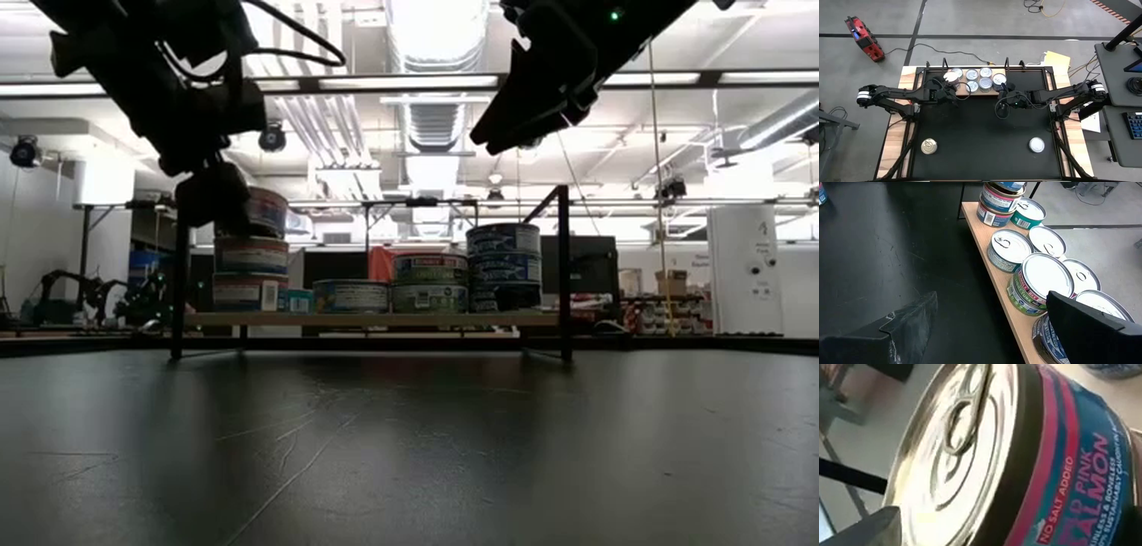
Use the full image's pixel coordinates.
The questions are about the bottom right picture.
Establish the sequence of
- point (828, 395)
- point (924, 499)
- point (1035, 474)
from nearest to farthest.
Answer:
point (1035, 474) < point (924, 499) < point (828, 395)

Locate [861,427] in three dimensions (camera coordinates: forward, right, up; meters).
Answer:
(2.813, -0.853, 0.200)

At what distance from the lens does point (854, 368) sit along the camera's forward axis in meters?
3.307

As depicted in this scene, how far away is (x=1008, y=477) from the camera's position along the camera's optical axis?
94 millimetres

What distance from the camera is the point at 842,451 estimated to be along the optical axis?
2925mm

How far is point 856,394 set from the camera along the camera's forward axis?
310.3cm

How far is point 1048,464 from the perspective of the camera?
9.8 centimetres

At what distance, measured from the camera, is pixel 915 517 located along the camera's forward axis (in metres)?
0.129

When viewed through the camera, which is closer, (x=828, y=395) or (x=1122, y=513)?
(x=1122, y=513)

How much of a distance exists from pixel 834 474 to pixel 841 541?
0.568ft

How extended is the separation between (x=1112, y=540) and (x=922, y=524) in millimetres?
56

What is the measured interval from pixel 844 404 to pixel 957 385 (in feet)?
10.289

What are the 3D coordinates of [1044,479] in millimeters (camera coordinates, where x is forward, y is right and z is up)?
(97, 15, -6)

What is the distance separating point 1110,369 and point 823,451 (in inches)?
129.32

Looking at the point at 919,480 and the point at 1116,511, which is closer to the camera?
the point at 1116,511

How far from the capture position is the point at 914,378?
2431 mm

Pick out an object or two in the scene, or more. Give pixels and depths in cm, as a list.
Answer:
- pink salmon can (1074, 474): 10.1 cm

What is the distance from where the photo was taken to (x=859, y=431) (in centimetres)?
280.7
